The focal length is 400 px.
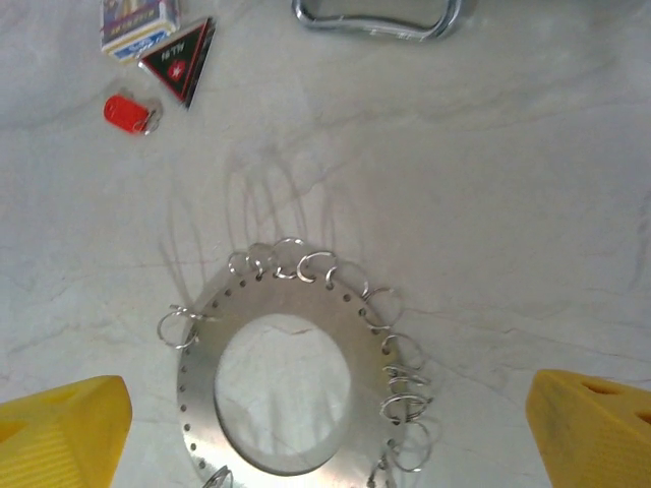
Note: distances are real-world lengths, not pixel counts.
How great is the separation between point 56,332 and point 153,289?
9.3cm

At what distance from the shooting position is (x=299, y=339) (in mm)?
224

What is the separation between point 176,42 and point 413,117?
18.4cm

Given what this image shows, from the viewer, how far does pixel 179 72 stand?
280mm

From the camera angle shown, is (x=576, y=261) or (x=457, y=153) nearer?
(x=576, y=261)

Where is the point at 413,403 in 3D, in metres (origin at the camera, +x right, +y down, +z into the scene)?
(0.046, 0.078, 0.197)

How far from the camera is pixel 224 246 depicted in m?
0.252

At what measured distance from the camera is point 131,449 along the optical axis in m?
0.250

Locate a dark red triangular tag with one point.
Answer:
[178, 60]

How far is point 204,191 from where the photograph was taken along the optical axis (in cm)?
26.4

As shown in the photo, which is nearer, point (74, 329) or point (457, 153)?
point (457, 153)

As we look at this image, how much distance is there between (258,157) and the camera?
0.831 ft

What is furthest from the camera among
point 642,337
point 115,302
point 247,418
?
point 115,302

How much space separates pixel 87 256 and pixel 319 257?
183mm

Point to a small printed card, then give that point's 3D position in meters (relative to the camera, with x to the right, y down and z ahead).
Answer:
[136, 21], at (-0.134, -0.163, 0.288)

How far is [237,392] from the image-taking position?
23.3 cm

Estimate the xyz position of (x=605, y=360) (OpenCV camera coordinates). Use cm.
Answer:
(12.5, 5.0, 17.3)

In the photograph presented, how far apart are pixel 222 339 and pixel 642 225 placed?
22.2cm

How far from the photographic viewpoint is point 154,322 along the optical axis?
261 millimetres
